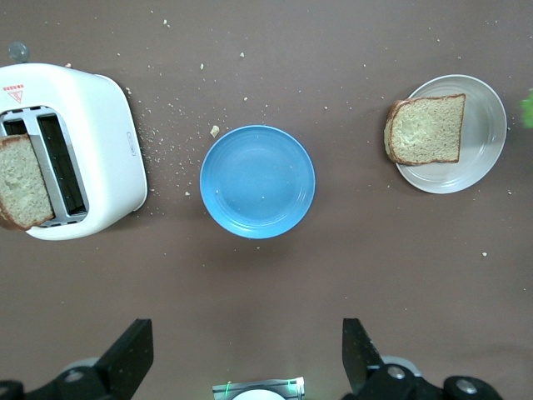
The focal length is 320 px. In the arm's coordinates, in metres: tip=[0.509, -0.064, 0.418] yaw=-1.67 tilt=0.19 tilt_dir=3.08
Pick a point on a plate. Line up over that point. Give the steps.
Plate: pixel (258, 172)
Where the gripper would land: (260, 173)
Gap right in the picture ~ -0.004 m
Gap up in the picture ~ 0.002 m
Picture right, in the arm's axes = (cos(yaw), sin(yaw)) = (cos(-1.67), sin(-1.67)) = (-0.099, -0.995)
Picture up, in the arm's axes = (-sin(yaw), cos(yaw)) = (0.995, -0.099)
Move = gap right * picture right + gap up * picture up = -0.004 * (-0.099, -0.995) + 0.002 * (0.995, -0.099) = (0.002, 0.004) m
Target = tip + move = (0.509, -0.064) + (0.002, 0.004) = (0.511, -0.060) m
Length of the move = sqrt(0.002**2 + 0.004**2) = 0.004 m
Already lined up (within 0.02 m)? 0.004 < 0.02, so yes
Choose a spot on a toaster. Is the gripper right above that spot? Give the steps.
Toaster: pixel (75, 114)
Where the gripper would land: (260, 173)
Gap right in the picture ~ -0.222 m
Gap up in the picture ~ 0.109 m
Picture right, in the arm's axes = (cos(yaw), sin(yaw)) = (cos(-1.67), sin(-1.67)) = (-0.099, -0.995)
Picture up, in the arm's axes = (-sin(yaw), cos(yaw)) = (0.995, -0.099)
Move = gap right * picture right + gap up * picture up = -0.222 * (-0.099, -0.995) + 0.109 * (0.995, -0.099) = (0.130, 0.210) m
Target = tip + move = (0.509, -0.064) + (0.130, 0.210) = (0.639, 0.146) m
Length of the move = sqrt(0.130**2 + 0.210**2) = 0.247 m
Lined up (within 0.02 m)? 0.247 >= 0.02, so no
